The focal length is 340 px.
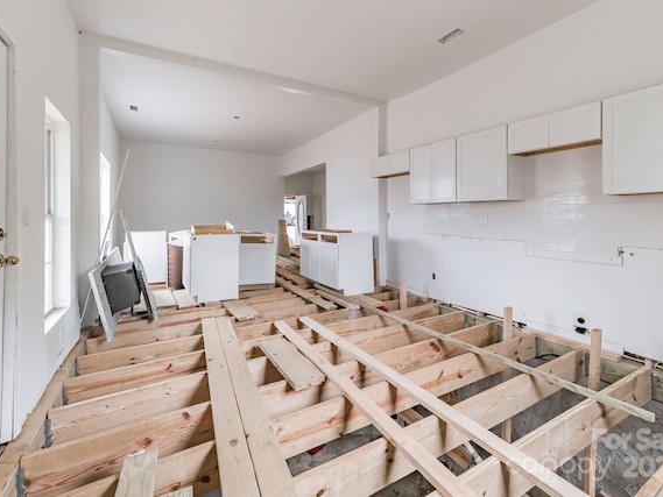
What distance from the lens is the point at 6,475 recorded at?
1365 mm

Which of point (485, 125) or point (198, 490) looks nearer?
point (198, 490)

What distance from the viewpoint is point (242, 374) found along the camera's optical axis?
2042 mm

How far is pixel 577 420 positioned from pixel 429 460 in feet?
3.23

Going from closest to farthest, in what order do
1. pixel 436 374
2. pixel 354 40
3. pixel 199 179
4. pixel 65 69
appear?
1. pixel 436 374
2. pixel 65 69
3. pixel 354 40
4. pixel 199 179

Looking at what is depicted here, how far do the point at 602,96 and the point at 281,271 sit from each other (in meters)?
4.44

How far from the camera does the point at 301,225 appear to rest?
984 cm

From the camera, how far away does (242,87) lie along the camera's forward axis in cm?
421

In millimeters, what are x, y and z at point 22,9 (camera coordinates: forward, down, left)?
(1770, -1227, 1586)

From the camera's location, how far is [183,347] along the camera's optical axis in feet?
8.70

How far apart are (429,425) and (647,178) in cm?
209

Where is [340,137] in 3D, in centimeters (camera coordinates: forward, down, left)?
(589, -193, -17)

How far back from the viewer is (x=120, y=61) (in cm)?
356

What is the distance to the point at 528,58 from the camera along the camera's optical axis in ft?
9.90

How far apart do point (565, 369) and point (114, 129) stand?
6878mm

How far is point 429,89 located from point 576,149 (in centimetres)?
195

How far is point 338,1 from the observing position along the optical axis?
2.58 meters

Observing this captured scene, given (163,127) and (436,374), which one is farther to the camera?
(163,127)

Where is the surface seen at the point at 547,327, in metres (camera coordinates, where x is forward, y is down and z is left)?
(2.98, 0.71, -1.93)

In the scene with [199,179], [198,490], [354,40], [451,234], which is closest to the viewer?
[198,490]

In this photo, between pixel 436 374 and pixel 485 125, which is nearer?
pixel 436 374

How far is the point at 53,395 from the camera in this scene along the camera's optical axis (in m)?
1.99

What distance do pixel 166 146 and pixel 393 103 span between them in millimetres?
5030
